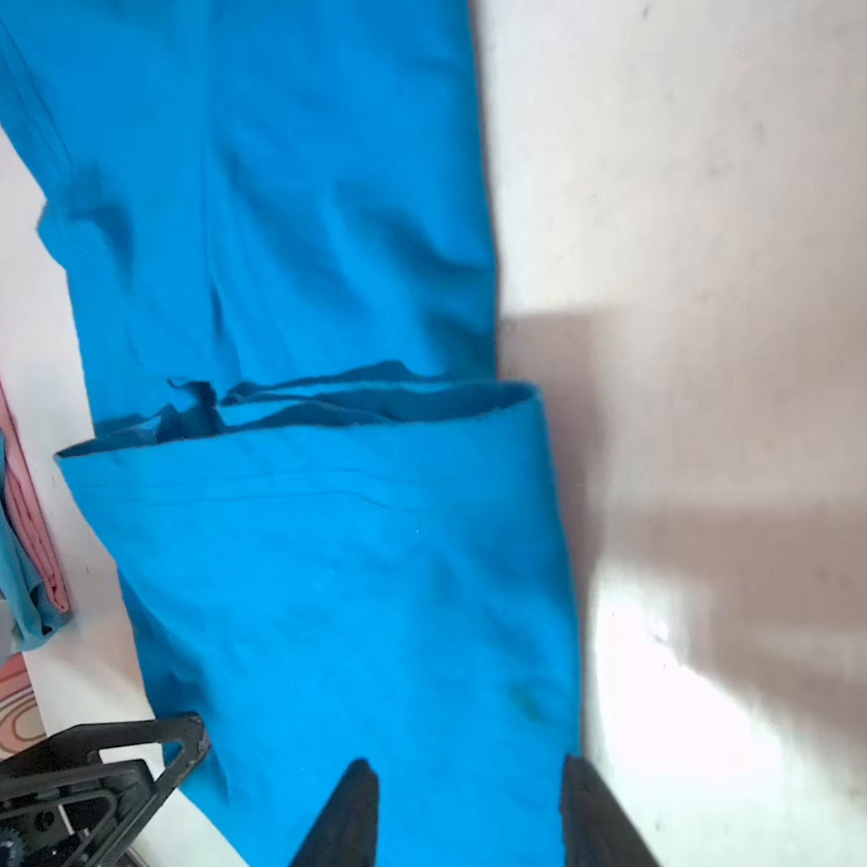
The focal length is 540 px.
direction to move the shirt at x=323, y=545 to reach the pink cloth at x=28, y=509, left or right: left
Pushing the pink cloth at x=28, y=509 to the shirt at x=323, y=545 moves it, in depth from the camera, closer
